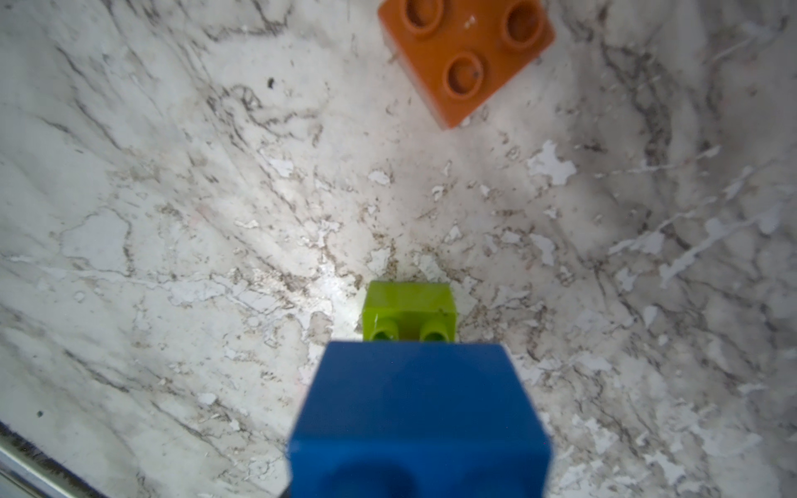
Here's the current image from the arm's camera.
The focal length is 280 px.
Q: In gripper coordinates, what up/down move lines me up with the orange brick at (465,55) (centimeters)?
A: 9.6 cm up
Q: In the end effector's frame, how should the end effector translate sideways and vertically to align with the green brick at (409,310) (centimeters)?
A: 0.2 cm right; 2.9 cm up
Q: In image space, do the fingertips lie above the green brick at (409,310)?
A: no
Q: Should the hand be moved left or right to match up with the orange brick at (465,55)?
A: right
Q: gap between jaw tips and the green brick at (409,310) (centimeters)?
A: 3.2 cm
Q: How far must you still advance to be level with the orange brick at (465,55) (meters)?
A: 0.014 m
